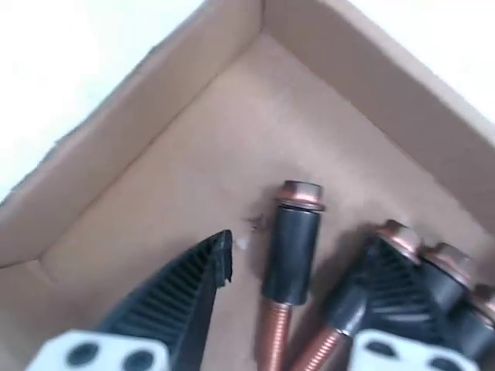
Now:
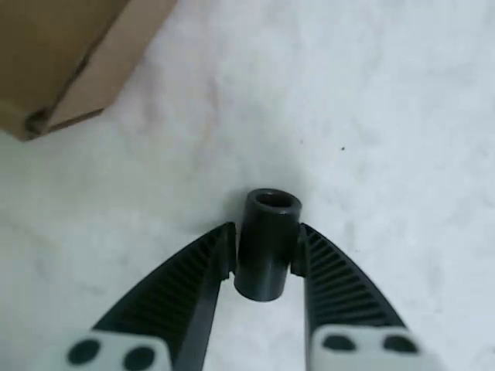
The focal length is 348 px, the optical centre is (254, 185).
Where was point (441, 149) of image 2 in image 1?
out of view
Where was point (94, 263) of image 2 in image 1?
out of view
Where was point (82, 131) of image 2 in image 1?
out of view
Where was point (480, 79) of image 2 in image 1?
out of view
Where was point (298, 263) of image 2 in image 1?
on the gripper
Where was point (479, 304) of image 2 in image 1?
out of view
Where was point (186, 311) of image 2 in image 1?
on the gripper
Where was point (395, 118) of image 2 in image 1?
out of view
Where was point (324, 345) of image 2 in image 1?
on the gripper
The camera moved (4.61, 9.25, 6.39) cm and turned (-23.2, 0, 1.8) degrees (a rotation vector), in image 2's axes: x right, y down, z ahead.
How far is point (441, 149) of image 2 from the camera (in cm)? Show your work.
Same point in image 1: out of view, so can't triangulate
Depth ~ 12.0 cm
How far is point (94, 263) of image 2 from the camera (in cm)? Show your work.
Same point in image 1: out of view, so can't triangulate
Depth ~ 13.7 cm
